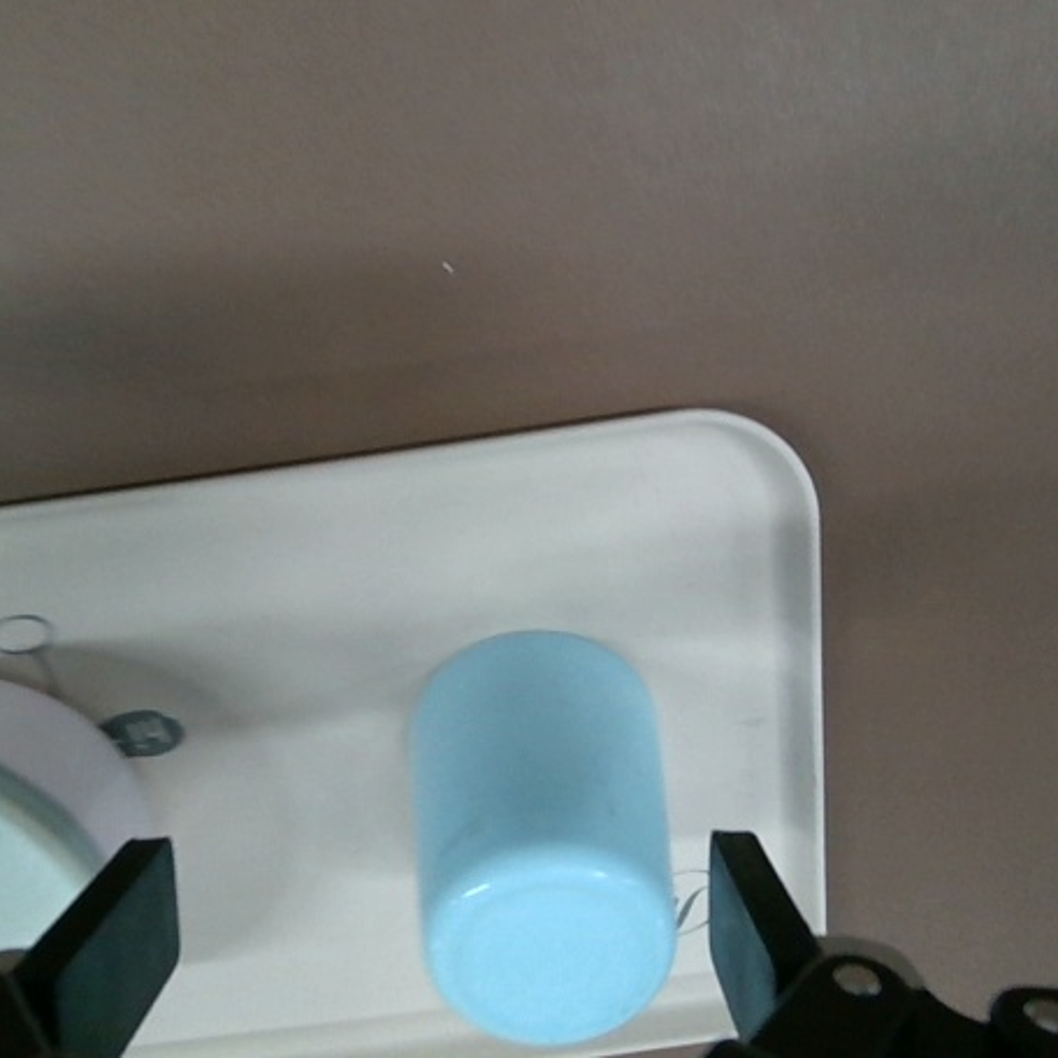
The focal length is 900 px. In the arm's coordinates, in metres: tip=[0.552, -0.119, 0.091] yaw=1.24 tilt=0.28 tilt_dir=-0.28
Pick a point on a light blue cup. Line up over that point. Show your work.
Light blue cup: at (539, 801)
Going straight down, the gripper lands at: (461, 605)
Error right in the image ≈ 0.019 m
Error up in the image ≈ -0.019 m
Image right, in the arm's axes = (cos(yaw), sin(yaw)) = (cos(1.24), sin(1.24)) = (0.325, 0.946)
Image up, in the arm's axes = (-sin(yaw), cos(yaw)) = (-0.946, 0.325)
Move = error right * image right + error up * image up = 0.019 * (0.325, 0.946) + (-0.019) * (-0.946, 0.325) = (0.024, 0.012) m
Goal = tip + move = (0.552, -0.119) + (0.024, 0.012) = (0.576, -0.107) m
Distance to move = sqrt(0.024^2 + 0.012^2) = 0.027 m
Lined up before moving (within 0.02 m)? 0.027 >= 0.02, so no
